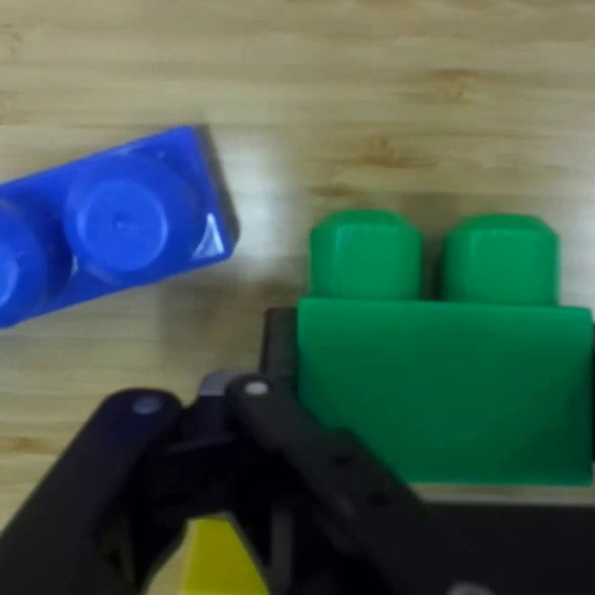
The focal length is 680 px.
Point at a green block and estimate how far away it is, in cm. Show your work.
Position in the image: (453, 379)
Endpoints: (298, 350), (590, 350)
Size in the image = 590 − 298 = 292 px
Actual size ≈ 6.2 cm
Distance = focal length × actual size / size in the image = 680 × 6.2 / 292 = 14.4 cm
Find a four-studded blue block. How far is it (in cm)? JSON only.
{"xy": [110, 223], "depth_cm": 13.3}
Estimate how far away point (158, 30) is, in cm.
16.2
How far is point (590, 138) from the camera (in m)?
0.169
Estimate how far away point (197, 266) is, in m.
0.162
